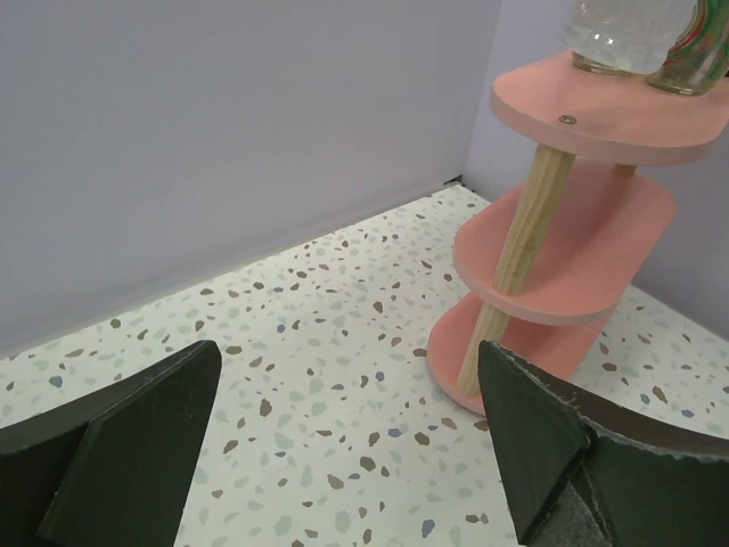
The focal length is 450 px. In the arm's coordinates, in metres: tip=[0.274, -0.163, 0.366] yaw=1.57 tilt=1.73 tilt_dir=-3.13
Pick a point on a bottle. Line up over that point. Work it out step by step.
Bottle: at (623, 34)
Spot straight below the gripper: below the image
Offset right in the image ≈ 0.150 m
Offset up in the image ≈ 0.183 m
Image right, in the arm's axes = (cos(yaw), sin(yaw)) = (cos(1.57), sin(1.57)) = (0.001, 1.000)
Image up, in the arm's axes = (-sin(yaw), cos(yaw)) = (-1.000, 0.001)
Move = offset right × image right + offset up × image up = 0.150 × (0.001, 1.000) + 0.183 × (-1.000, 0.001) = (-0.183, 0.150) m
Goal = tip + move = (0.274, -0.163) + (-0.183, 0.150) = (0.091, -0.013) m
Distance to move = √((-0.183)² + 0.150²) = 0.237 m
Already lined up (within 0.02 m)? 0.237 ≥ 0.02, so no
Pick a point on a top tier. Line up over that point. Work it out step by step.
Top tier: at (631, 122)
Spot straight below the gripper: below the image
Offset right in the image ≈ 0.206 m
Offset up in the image ≈ 0.230 m
Image right, in the arm's axes = (cos(yaw), sin(yaw)) = (cos(1.57), sin(1.57)) = (0.001, 1.000)
Image up, in the arm's axes = (-sin(yaw), cos(yaw)) = (-1.000, 0.001)
Move = offset right × image right + offset up × image up = 0.206 × (0.001, 1.000) + 0.230 × (-1.000, 0.001) = (-0.230, 0.206) m
Goal = tip + move = (0.274, -0.163) + (-0.230, 0.206) = (0.044, 0.043) m
Distance to move = √((-0.230)² + 0.206²) = 0.309 m
Already lined up (within 0.02 m)? 0.309 ≥ 0.02, so no
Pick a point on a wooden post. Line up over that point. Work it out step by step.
Wooden post: at (542, 188)
Spot straight below the gripper: below the image
Offset right in the image ≈ 0.148 m
Offset up in the image ≈ 0.214 m
Image right, in the arm's axes = (cos(yaw), sin(yaw)) = (cos(1.57), sin(1.57)) = (0.001, 1.000)
Image up, in the arm's axes = (-sin(yaw), cos(yaw)) = (-1.000, 0.001)
Move = offset right × image right + offset up × image up = 0.148 × (0.001, 1.000) + 0.214 × (-1.000, 0.001) = (-0.214, 0.148) m
Goal = tip + move = (0.274, -0.163) + (-0.214, 0.148) = (0.060, -0.015) m
Distance to move = √((-0.214)² + 0.148²) = 0.260 m
Already lined up (within 0.02 m)? 0.260 ≥ 0.02, so no
